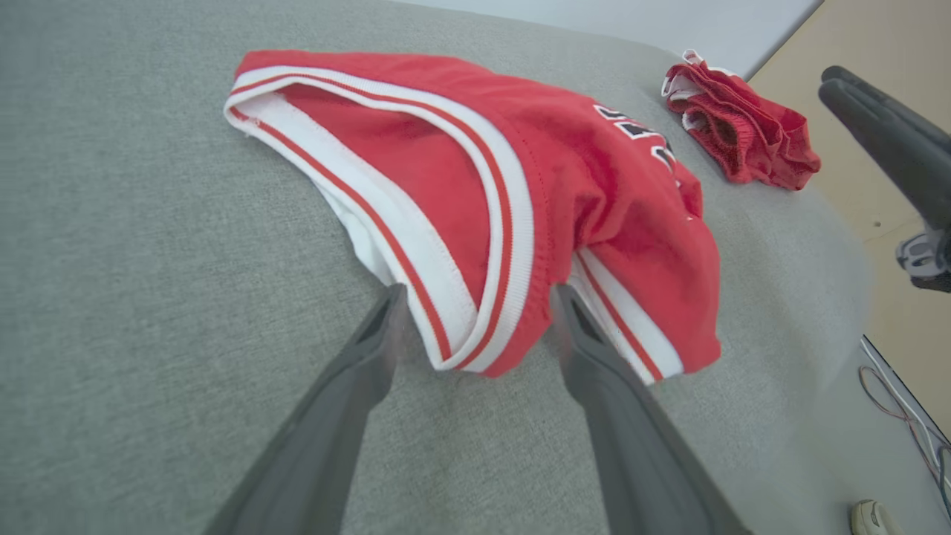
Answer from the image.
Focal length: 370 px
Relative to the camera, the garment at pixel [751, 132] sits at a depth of 30.6 cm.
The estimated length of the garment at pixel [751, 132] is 17.2 cm.
